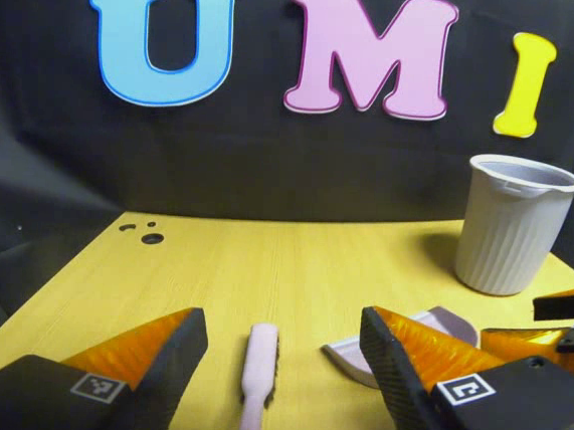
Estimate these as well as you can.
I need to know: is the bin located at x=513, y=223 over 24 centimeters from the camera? yes
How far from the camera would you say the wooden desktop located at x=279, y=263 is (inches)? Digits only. 22.0
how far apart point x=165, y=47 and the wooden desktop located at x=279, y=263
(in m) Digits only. 0.478
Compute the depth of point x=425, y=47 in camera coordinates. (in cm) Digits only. 45.6
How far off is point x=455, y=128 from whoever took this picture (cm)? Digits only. 55.0
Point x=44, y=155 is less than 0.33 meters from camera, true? no
